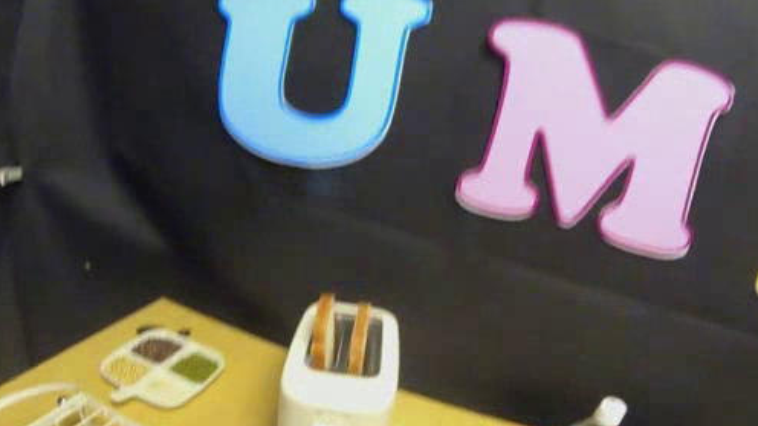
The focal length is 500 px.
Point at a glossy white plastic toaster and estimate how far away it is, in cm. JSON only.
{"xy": [333, 413], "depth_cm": 47.7}
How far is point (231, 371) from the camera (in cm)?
72.2
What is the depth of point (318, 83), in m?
0.70
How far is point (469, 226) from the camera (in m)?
0.71
